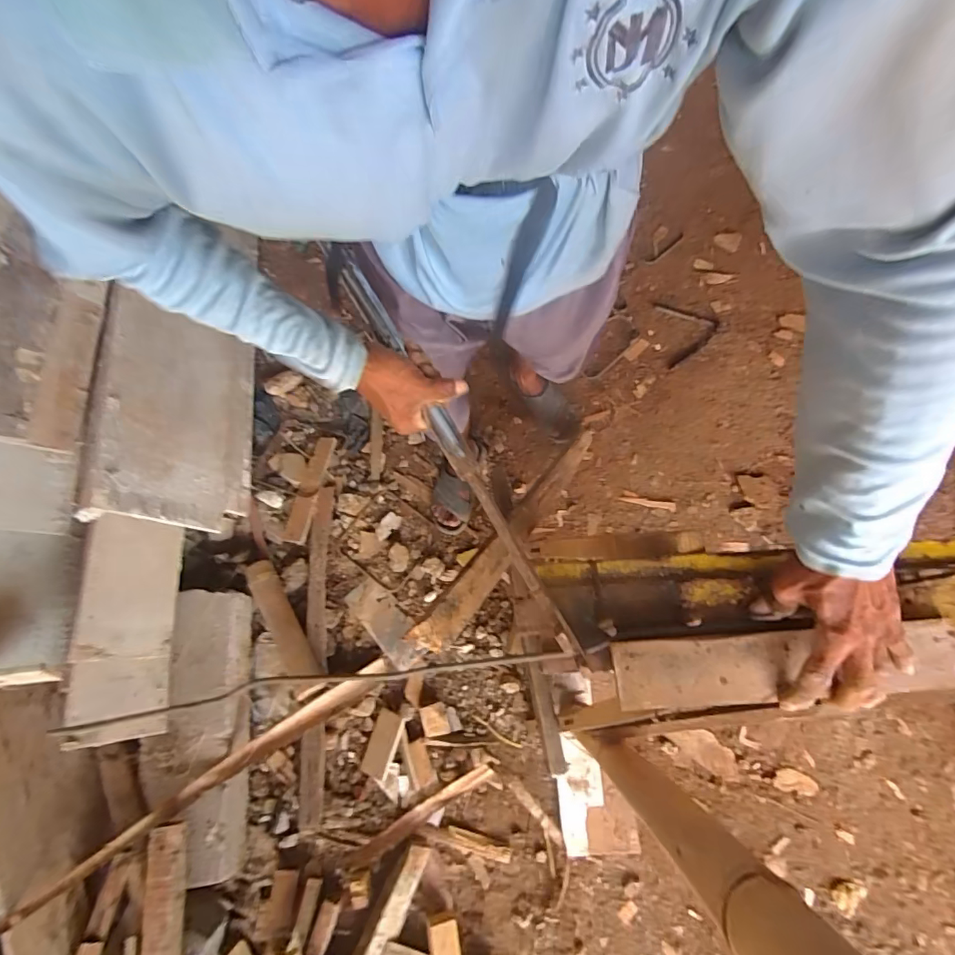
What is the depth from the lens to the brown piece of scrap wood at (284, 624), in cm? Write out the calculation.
Edges: (253, 562), (306, 675)
Actual size across the view ~ 30.4 cm
Size in pixels = sqrt((306 - 253)**2 + (675 - 562)**2) = 125 px
Focal length ~ 490 px
Depth = focal length * actual size / size in pixels = 490 * 30.4 / 125 = 119.2 cm
